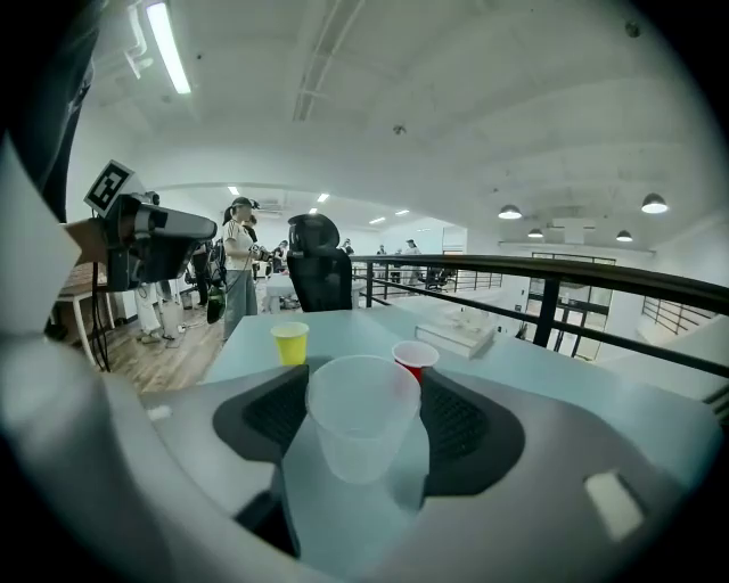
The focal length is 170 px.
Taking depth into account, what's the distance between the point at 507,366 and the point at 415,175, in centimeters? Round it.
415 cm

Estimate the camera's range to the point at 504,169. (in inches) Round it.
111 in

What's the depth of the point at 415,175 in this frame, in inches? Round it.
134 in

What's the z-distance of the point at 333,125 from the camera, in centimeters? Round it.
243 cm

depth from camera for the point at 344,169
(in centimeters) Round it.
280 cm

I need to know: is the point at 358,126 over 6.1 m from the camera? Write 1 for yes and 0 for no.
0

